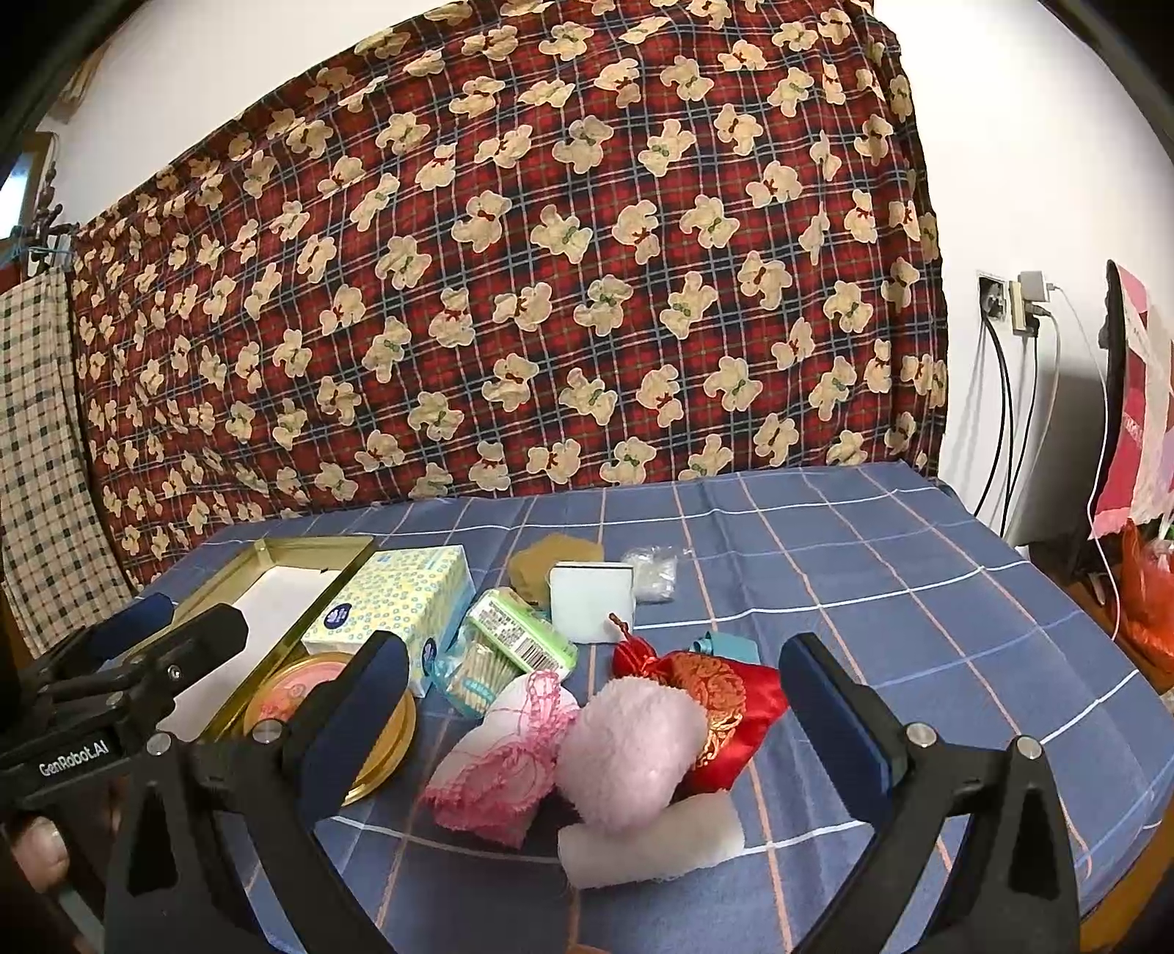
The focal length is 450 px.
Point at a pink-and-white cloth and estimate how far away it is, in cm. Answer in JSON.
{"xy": [500, 764], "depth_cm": 17.9}
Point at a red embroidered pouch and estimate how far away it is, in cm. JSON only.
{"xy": [734, 698], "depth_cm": 19.6}
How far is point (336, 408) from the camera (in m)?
0.55
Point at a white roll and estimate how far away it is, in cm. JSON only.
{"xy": [654, 845], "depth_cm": 14.9}
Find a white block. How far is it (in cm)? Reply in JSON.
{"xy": [591, 599], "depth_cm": 30.8}
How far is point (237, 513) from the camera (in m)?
0.66
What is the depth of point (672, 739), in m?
0.16
